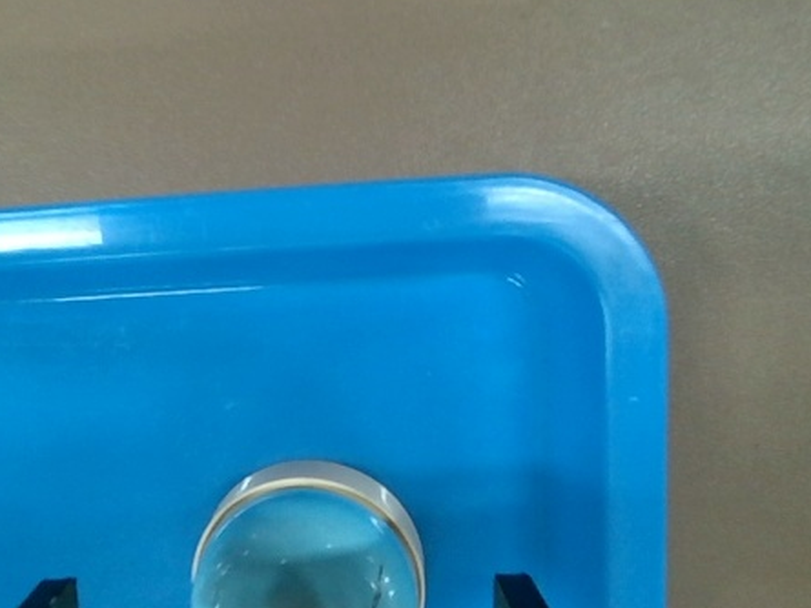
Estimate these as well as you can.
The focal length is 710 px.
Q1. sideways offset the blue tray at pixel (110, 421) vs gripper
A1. 5.3 cm to the left

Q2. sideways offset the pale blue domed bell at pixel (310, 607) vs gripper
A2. 0.6 cm to the right

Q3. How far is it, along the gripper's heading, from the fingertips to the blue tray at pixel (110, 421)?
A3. 4.4 cm

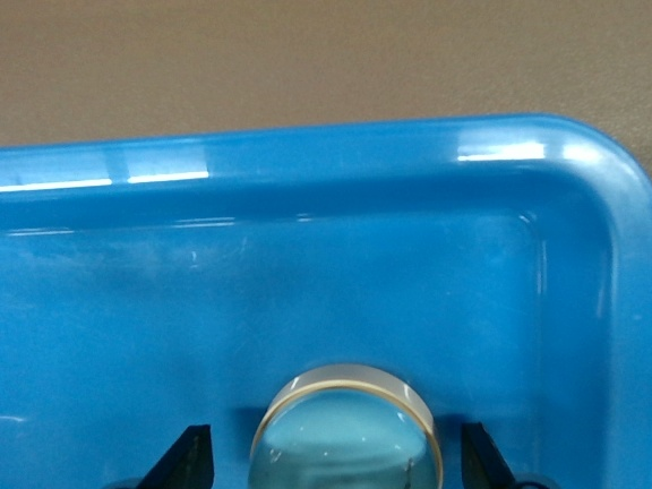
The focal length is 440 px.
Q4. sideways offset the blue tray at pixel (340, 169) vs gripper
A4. 0.4 cm to the right

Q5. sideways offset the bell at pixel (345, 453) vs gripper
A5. 0.5 cm to the right

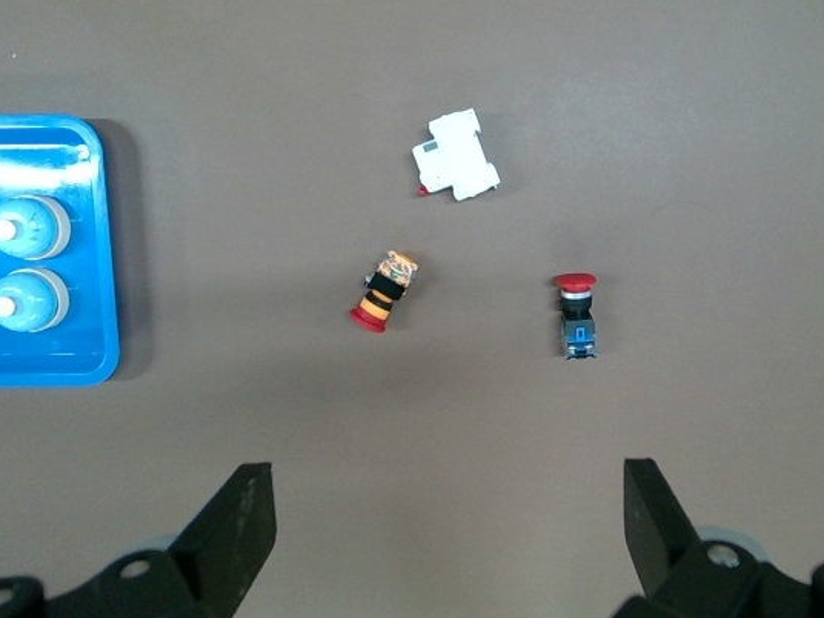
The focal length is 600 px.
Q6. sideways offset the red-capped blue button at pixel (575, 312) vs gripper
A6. 9.8 cm to the right

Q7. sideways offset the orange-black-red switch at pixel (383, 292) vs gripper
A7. 8.5 cm to the left

